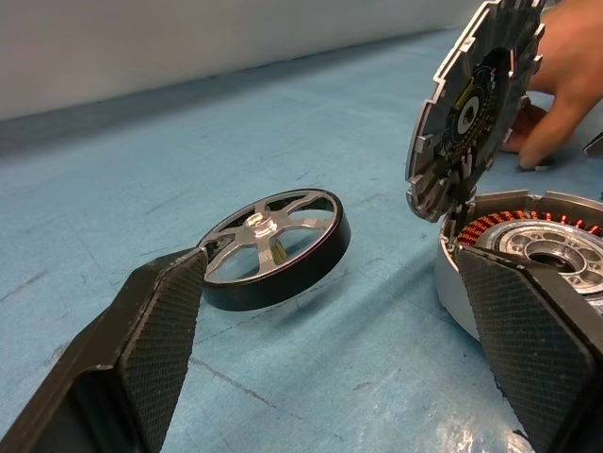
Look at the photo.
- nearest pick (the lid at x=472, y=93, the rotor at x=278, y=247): the lid
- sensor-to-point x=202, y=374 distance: 15.3 centimetres
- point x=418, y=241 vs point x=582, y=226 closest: point x=582, y=226
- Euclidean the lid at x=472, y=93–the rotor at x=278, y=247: 10.6 centimetres
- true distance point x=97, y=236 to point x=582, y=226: 27.7 centimetres
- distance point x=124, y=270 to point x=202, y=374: 9.3 centimetres
